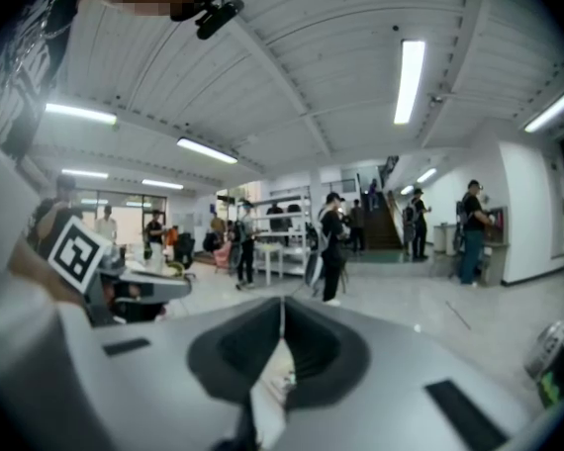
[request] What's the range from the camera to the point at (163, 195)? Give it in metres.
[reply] 4.808
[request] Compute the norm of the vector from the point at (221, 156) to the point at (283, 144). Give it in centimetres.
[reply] 130.0
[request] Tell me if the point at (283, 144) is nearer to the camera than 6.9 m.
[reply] yes
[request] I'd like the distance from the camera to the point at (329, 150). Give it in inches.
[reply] 111.4
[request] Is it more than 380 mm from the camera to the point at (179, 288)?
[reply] no
